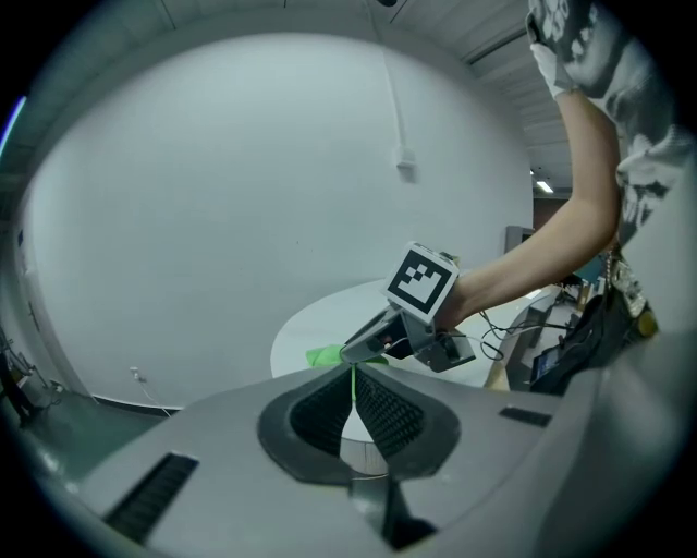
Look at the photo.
(1) Can you see whether the cloth at (330, 356) or the spot at (247, 145) is farther from the camera?
Solution: The spot at (247, 145)
(2) Can you see whether the spot at (239, 353) or the spot at (212, 253) is farther from the camera?
Solution: The spot at (239, 353)
(3) Can you see whether the spot at (456, 367) or the spot at (295, 318) is farther from the camera?
Solution: The spot at (295, 318)
(4) depth of the spot at (239, 198)
Measure in millimetres.
Solution: 533 millimetres
(5) Estimate how far from the lens the spot at (303, 174) is. Measure in millimetres.
Solution: 587 millimetres
